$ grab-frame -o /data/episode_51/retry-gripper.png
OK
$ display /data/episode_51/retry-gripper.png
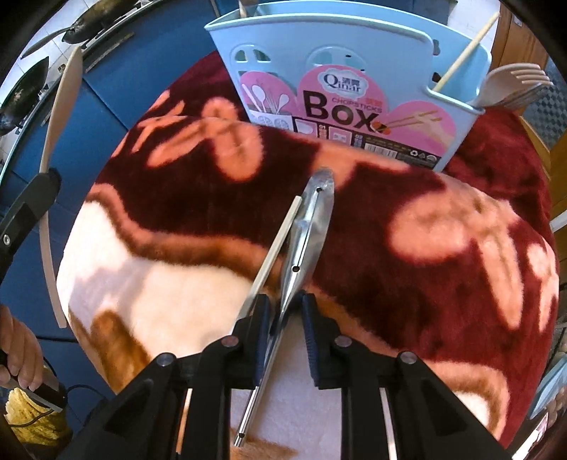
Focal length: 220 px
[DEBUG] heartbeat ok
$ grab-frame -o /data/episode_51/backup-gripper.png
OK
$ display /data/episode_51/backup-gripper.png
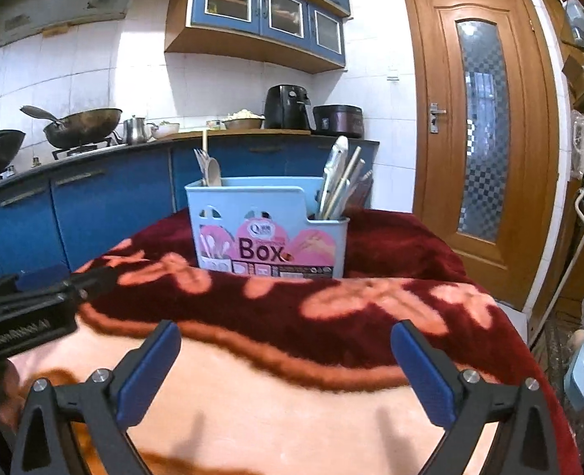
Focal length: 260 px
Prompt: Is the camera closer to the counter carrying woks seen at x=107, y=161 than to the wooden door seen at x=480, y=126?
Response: yes

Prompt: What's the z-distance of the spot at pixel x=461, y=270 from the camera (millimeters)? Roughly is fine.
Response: 303

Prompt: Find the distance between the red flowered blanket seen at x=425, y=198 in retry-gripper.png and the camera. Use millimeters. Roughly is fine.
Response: 127

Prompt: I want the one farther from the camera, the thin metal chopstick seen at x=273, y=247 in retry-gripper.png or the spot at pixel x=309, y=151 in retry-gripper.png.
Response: spot at pixel x=309, y=151 in retry-gripper.png

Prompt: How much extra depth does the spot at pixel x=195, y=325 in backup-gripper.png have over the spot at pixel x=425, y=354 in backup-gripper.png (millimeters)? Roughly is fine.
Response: 127

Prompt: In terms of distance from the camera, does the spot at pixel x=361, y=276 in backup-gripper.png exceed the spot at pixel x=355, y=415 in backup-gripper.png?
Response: yes

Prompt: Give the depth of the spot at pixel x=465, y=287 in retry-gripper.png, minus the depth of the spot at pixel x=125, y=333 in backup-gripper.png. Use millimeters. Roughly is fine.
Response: -83

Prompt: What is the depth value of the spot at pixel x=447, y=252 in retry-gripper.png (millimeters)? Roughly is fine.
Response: 113

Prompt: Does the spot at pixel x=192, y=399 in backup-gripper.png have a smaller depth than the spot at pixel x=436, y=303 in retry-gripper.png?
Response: no

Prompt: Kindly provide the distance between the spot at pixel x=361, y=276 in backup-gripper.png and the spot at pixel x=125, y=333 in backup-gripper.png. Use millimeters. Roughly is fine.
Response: 281

